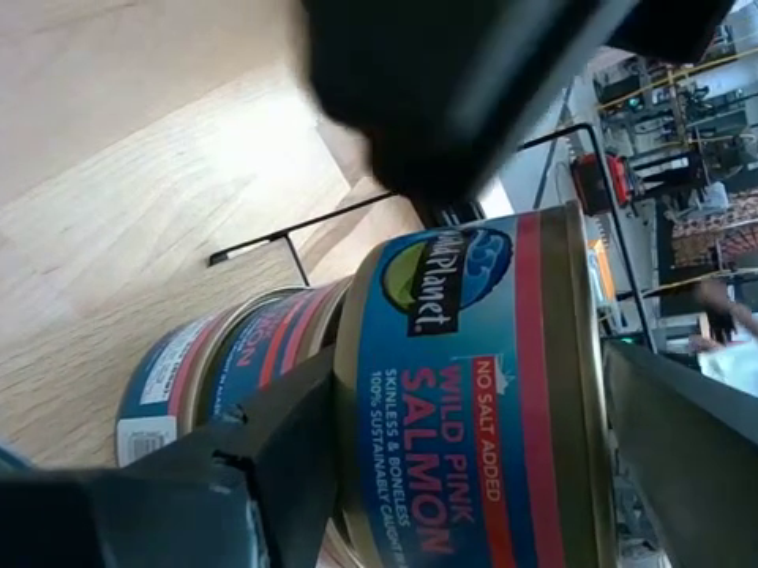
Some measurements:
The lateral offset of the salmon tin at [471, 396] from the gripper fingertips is 0.3 centimetres left.
